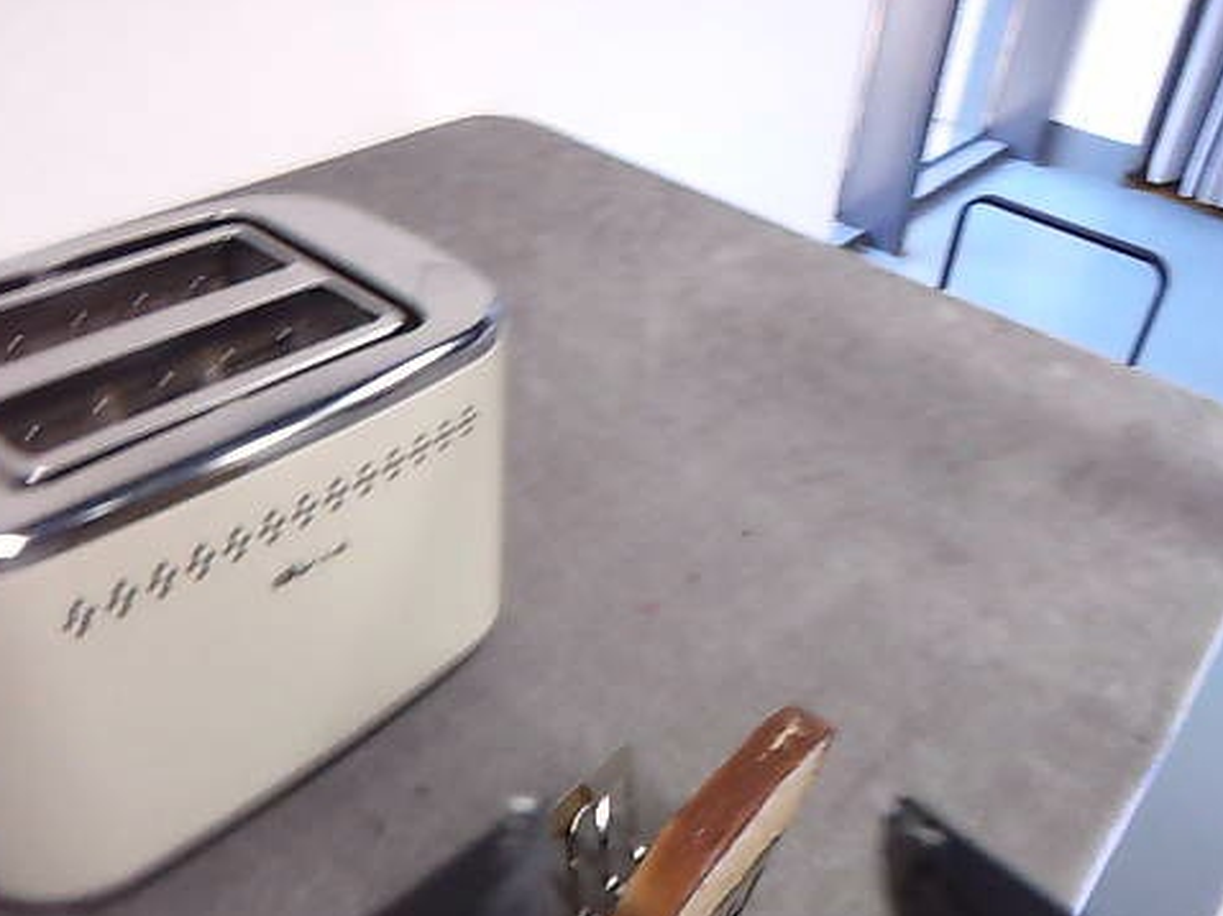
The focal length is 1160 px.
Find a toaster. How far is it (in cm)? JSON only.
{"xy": [193, 551], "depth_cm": 37.1}
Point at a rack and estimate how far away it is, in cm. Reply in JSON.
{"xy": [576, 860], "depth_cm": 48.1}
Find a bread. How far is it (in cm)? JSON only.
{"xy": [694, 876], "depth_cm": 31.9}
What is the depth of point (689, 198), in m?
1.004
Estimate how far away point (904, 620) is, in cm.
62.6
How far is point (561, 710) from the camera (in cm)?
54.6
